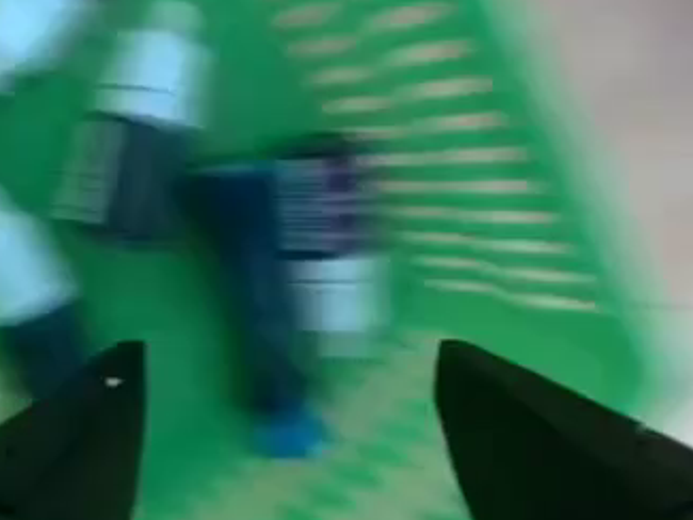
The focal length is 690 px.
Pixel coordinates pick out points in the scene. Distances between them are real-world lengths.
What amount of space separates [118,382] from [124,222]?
2.28 inches

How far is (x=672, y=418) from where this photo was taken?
224 millimetres

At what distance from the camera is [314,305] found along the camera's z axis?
0.148 metres

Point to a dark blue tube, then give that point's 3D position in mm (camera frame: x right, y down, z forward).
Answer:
[288, 280], at (-13, 4, 145)

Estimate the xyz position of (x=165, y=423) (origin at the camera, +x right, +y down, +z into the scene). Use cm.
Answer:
(-4.1, 3.7, 15.3)

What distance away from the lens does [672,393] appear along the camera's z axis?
222 mm

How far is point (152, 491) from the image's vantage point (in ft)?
0.510

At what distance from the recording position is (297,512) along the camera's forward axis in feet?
0.571

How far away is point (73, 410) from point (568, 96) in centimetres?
15.2

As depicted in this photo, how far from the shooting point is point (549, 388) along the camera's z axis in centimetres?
9.2

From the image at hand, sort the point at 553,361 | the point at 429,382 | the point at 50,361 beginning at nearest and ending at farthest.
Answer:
the point at 50,361 < the point at 553,361 < the point at 429,382

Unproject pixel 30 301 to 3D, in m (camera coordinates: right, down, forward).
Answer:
(-0.062, 0.008, 0.127)

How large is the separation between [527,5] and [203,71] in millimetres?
84

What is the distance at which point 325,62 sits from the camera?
0.148m

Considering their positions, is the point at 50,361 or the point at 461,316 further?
the point at 461,316

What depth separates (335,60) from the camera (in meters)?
0.147

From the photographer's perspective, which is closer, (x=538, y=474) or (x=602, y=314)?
(x=538, y=474)
